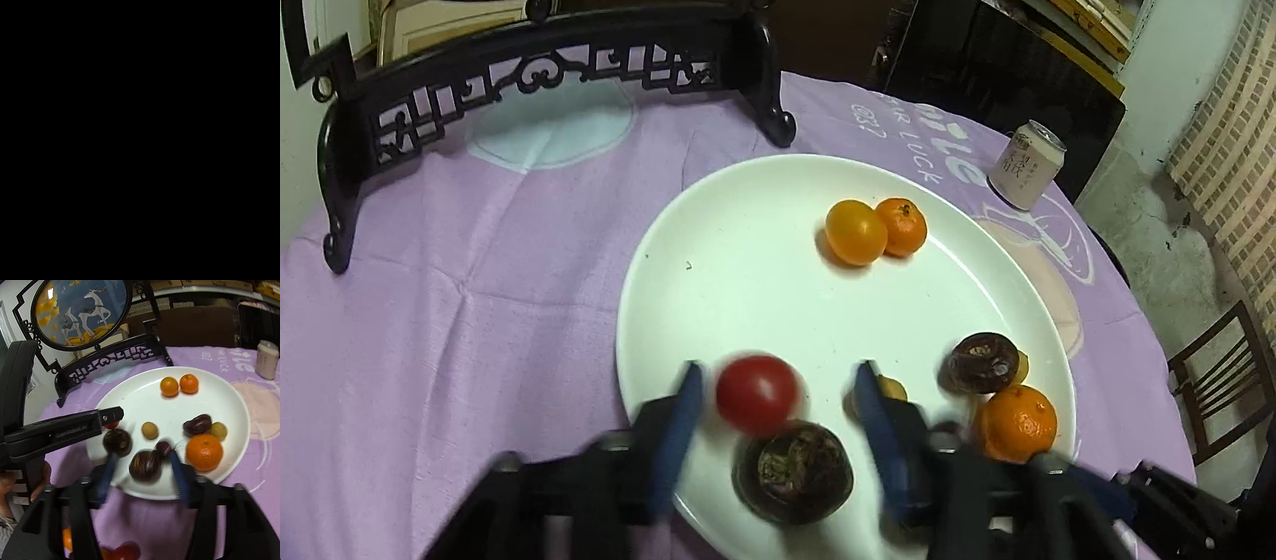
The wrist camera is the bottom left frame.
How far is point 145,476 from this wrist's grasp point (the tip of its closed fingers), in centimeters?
2.3

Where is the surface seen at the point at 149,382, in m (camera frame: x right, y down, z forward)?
(0.021, -0.083, 0.282)

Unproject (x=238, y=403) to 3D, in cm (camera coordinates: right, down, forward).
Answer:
(15.3, -2.6, 16.2)

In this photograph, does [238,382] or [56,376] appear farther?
[56,376]

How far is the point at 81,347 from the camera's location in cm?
32.8

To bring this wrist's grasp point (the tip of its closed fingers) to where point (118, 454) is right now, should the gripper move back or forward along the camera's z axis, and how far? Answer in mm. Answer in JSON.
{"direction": "forward", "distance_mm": 56}

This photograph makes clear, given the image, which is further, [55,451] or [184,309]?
[184,309]

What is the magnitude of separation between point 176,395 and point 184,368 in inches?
2.66

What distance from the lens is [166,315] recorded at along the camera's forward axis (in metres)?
0.743

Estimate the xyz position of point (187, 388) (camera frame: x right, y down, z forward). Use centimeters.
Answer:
(8.8, -5.7, 23.0)

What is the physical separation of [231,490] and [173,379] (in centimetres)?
21.2

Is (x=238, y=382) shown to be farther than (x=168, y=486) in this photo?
Yes

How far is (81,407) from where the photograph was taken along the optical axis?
1.097 feet

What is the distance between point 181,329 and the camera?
0.780 m

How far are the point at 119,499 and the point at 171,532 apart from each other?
81 mm

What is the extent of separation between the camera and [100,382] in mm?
409

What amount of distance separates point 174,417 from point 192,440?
78 millimetres

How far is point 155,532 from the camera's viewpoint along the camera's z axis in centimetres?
11.3

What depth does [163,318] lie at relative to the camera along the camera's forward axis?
2.537 feet

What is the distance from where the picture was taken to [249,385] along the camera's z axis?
0.213 metres

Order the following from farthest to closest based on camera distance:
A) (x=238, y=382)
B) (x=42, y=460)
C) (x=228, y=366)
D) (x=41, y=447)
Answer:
(x=228, y=366) → (x=238, y=382) → (x=42, y=460) → (x=41, y=447)

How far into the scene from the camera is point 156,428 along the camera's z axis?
18.7 centimetres

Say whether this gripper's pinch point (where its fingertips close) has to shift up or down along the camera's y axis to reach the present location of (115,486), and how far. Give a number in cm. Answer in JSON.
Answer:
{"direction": "down", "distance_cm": 3.7}

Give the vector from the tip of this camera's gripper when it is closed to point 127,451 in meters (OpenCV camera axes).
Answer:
(-0.023, 0.008, 0.059)

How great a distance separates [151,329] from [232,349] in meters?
0.292

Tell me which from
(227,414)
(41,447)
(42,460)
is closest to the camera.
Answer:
(41,447)

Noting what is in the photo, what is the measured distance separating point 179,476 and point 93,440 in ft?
0.516
